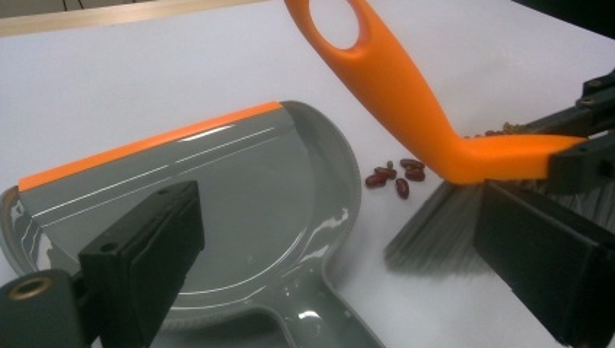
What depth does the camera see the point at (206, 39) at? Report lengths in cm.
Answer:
32.3
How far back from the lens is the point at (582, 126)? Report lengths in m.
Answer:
0.163
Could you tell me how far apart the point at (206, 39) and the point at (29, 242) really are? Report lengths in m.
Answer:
0.244
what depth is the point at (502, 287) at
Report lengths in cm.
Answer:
17.6
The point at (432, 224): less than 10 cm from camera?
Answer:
Nope
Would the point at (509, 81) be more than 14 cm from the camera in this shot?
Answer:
Yep
